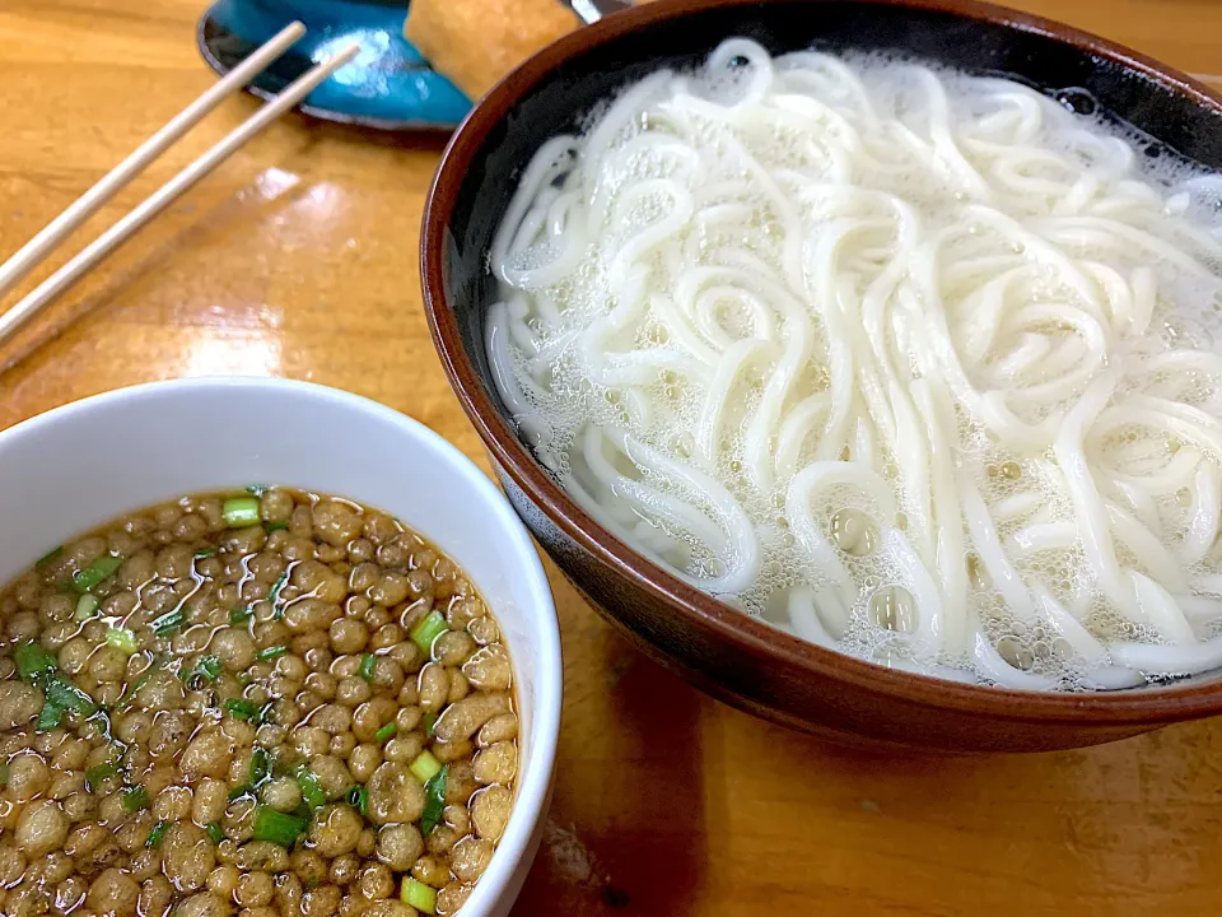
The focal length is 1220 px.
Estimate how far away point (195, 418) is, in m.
0.228
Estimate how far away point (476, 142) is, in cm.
23.3
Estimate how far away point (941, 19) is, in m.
0.275
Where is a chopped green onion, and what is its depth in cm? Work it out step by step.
Pixel: (434, 800)
Endpoints: (425, 833), (443, 766)
Span in pixels = √((443 - 425)² + (833 - 766)²) = 69 px
Physical span ≈ 1.2 cm
Depth = focal length · physical span / span in pixels = 1220 · 1.2 / 69 = 21.2 cm
